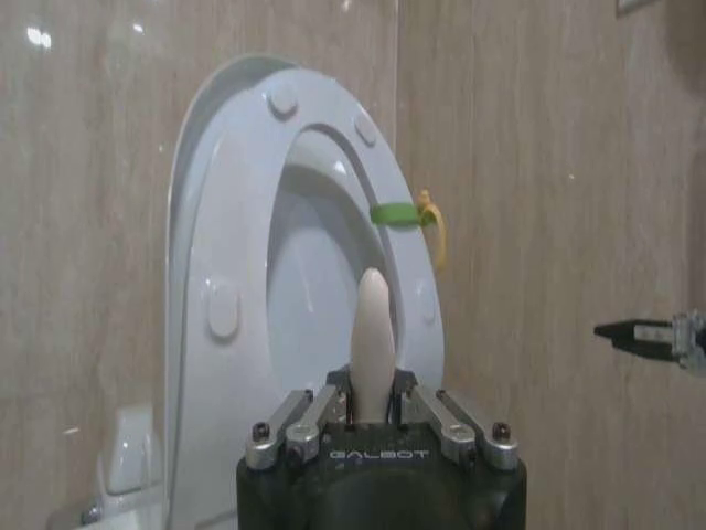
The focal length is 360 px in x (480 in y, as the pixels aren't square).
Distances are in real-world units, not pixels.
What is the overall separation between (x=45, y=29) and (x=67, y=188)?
0.16 metres

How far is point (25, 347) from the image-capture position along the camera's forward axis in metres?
0.52

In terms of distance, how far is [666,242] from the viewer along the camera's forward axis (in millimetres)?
569

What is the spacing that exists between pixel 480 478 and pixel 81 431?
666 mm

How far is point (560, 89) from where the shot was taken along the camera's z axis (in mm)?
696

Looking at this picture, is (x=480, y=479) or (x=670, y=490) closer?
(x=480, y=479)

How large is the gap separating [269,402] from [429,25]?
2.770 feet

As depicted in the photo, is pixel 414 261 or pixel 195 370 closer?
pixel 195 370

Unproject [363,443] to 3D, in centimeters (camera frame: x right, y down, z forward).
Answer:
(0.3, 4.8, 12.7)

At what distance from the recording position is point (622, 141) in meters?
0.62

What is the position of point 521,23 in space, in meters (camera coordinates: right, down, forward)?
(0.356, -0.385, 0.759)

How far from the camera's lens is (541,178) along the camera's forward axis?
71.6 centimetres

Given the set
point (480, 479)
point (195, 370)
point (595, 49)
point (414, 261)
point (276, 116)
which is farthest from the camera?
point (595, 49)

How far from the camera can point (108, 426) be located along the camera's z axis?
58.1 cm

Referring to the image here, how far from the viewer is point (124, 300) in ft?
1.98

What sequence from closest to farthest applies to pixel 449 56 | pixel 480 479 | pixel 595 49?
pixel 480 479 < pixel 595 49 < pixel 449 56

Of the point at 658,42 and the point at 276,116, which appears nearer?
the point at 276,116

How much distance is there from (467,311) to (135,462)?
2.179ft

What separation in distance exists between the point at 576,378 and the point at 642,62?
0.42 metres

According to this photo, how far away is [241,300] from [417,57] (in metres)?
0.79

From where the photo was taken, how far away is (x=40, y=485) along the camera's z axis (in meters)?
0.53

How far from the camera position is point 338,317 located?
49.8 cm

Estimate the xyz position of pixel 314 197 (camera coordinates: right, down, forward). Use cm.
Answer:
(-5.4, -6.9, 48.8)
